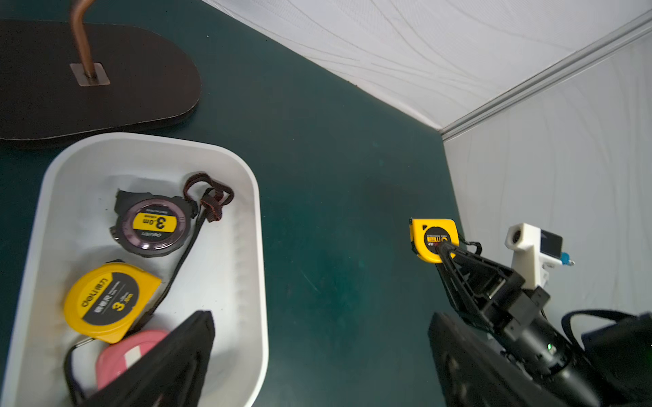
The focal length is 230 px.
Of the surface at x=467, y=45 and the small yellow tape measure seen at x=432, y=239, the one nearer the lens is the small yellow tape measure seen at x=432, y=239.
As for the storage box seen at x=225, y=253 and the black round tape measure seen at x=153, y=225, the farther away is the storage box.
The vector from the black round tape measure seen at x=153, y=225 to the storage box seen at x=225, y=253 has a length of 8.4 centimeters.
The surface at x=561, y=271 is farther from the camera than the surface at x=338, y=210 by 7.6 centimeters.
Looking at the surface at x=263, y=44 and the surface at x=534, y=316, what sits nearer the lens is the surface at x=534, y=316.
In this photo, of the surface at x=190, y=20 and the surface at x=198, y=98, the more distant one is the surface at x=190, y=20.
